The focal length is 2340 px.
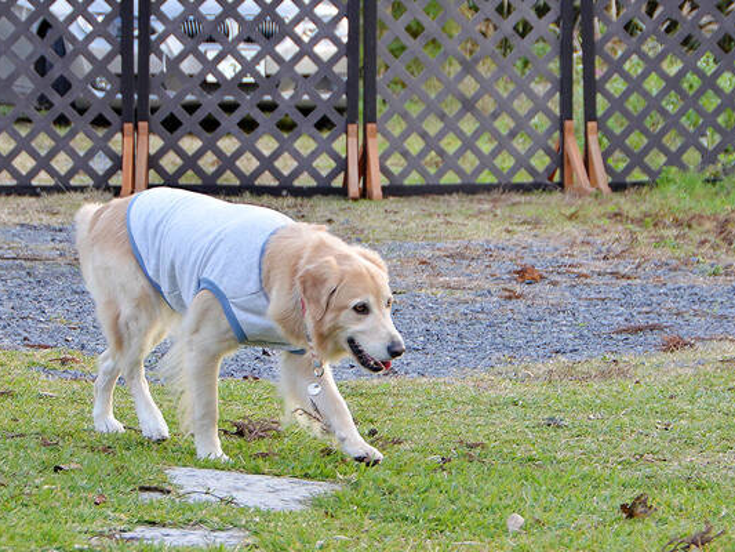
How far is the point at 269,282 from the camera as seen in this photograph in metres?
7.23

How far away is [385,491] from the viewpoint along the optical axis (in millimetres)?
6785

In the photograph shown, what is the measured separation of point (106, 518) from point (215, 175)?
13.7 m

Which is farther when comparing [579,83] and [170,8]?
[579,83]

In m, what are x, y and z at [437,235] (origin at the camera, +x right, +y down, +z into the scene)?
(0.50, -0.29, 16.80)

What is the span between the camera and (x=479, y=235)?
16.9 meters

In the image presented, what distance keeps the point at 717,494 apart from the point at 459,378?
302 cm

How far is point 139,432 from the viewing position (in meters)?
8.25

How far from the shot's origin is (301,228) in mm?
7508

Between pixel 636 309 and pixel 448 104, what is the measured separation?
14970 millimetres

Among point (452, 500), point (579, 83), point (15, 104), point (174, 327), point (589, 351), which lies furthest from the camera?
point (579, 83)

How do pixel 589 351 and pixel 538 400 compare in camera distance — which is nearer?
pixel 538 400

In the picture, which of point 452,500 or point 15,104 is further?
point 15,104

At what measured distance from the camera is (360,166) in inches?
790

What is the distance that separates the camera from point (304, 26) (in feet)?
70.0

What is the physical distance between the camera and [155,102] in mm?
19747

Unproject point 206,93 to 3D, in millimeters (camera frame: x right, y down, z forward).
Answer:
(-1387, -1571, 20123)

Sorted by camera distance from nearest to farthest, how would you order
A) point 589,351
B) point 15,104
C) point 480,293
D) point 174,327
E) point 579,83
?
1. point 174,327
2. point 589,351
3. point 480,293
4. point 15,104
5. point 579,83

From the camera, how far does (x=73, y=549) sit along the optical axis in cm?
550

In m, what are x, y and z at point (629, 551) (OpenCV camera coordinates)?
(0.66, 0.70, 5.92)

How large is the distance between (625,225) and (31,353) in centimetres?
788

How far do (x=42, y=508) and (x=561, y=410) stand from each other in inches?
121

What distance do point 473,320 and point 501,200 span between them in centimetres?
790
